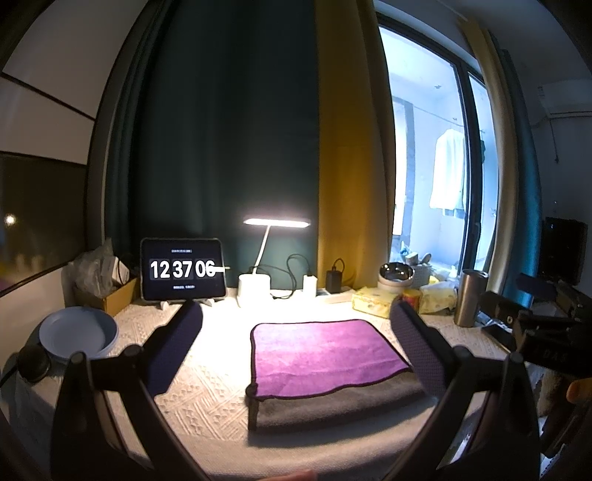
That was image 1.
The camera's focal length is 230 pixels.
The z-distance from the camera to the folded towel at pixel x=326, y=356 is 0.403 meters.
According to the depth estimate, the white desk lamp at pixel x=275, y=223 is 0.524 meters from the camera.
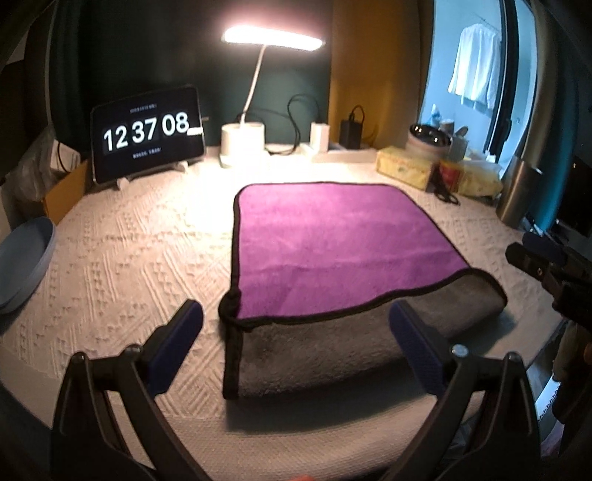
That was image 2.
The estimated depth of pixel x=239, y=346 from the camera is 0.149 meters.
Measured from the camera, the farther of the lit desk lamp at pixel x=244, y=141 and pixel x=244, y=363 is the lit desk lamp at pixel x=244, y=141.
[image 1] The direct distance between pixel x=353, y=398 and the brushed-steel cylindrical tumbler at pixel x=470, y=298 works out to 0.429 meters.
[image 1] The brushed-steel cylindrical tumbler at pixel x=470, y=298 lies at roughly 0.447 meters from the camera.
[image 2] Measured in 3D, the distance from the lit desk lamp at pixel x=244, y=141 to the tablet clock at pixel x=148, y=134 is 0.207 meters.
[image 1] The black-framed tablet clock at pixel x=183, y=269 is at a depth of 0.580 meters.
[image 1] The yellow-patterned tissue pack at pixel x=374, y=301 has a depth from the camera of 0.582 meters.
